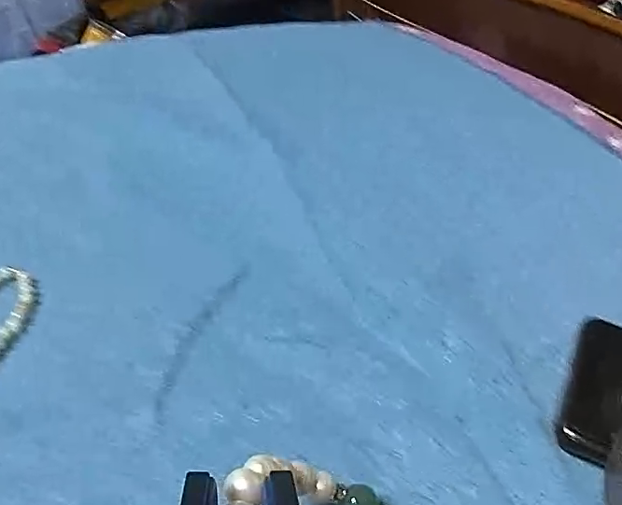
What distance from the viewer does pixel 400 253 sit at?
0.27 metres

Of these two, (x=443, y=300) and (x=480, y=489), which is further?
(x=443, y=300)

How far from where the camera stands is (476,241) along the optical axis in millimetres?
285

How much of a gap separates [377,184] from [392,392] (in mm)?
159

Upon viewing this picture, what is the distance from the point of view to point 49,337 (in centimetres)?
20.9

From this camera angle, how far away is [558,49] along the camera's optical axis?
671mm

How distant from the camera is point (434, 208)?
1.017ft

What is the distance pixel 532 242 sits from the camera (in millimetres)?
291

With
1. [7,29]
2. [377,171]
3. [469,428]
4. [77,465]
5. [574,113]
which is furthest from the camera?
[7,29]

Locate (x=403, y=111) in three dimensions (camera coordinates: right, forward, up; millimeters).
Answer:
(73, 436, 110)

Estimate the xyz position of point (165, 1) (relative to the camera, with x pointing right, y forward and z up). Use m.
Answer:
(-0.310, 1.198, 0.583)

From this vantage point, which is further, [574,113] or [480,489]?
[574,113]

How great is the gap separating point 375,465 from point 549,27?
683mm

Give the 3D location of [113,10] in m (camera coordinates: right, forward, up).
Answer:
(-0.436, 1.204, 0.579)

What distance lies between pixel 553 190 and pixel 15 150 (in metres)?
0.36

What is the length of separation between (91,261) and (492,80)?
1.449ft

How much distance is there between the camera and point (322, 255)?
265mm

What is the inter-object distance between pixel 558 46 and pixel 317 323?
0.62m

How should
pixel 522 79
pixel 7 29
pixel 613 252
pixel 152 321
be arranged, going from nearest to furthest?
1. pixel 152 321
2. pixel 613 252
3. pixel 522 79
4. pixel 7 29

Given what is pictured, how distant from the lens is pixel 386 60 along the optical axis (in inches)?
22.08

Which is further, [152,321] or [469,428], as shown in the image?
[152,321]

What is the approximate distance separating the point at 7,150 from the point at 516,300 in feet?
1.11

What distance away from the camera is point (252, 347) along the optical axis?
21.2cm
